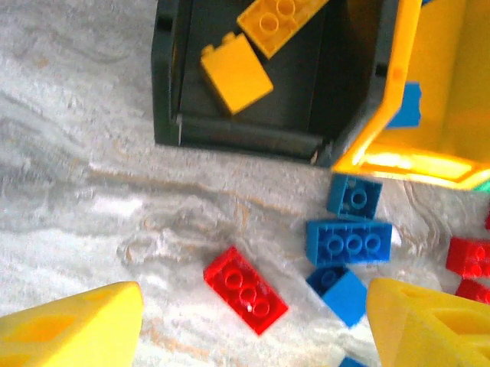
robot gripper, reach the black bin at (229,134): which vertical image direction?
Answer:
Up
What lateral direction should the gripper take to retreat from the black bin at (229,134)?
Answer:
Right
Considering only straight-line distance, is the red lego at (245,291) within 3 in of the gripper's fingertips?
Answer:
No
